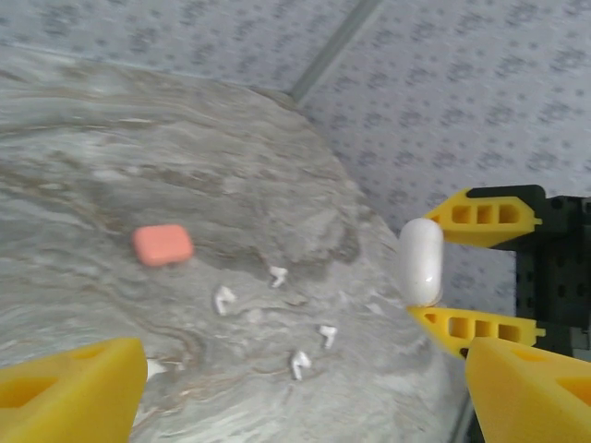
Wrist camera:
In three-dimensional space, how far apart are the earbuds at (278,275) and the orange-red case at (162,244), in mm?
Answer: 166
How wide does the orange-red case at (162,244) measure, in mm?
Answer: 58
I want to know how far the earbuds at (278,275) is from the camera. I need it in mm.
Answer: 484
